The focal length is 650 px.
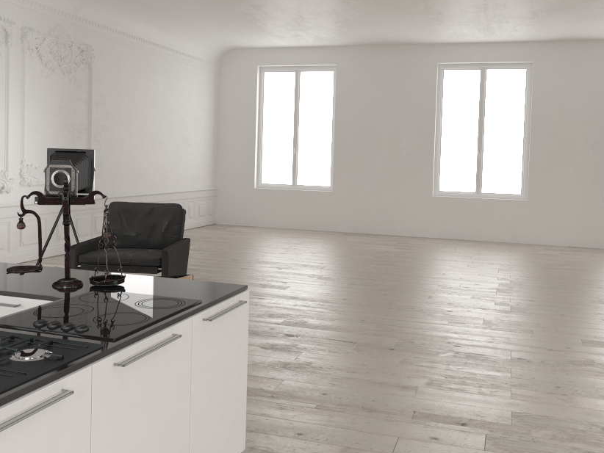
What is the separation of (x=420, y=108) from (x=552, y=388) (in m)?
9.05

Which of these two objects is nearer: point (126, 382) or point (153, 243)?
point (126, 382)

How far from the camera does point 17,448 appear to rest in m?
1.66

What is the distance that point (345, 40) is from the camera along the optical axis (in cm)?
1248

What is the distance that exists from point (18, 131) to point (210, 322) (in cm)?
681

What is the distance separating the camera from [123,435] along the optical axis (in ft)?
6.99

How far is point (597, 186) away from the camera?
1192cm

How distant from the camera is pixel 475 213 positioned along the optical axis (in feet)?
41.4

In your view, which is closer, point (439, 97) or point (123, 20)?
point (123, 20)

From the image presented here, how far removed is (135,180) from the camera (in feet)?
36.6

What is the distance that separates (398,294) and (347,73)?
7.00m

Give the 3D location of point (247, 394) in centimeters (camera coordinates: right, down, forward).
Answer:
(-34, 105, 415)

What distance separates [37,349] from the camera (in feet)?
6.47

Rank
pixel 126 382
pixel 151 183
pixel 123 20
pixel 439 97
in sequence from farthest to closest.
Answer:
pixel 439 97, pixel 151 183, pixel 123 20, pixel 126 382

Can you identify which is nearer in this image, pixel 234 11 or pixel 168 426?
pixel 168 426

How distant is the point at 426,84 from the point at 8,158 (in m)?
7.86

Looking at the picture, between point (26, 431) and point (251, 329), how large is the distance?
13.2 feet

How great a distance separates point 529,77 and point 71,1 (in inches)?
325

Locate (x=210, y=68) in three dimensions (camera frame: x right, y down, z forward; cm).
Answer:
(-193, -333, 1354)

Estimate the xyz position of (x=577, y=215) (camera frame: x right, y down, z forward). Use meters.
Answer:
(5.12, -0.21, 12.07)

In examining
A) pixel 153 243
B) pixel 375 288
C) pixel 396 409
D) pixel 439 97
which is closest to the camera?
pixel 396 409

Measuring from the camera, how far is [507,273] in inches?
352

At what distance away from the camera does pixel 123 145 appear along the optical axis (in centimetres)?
1073
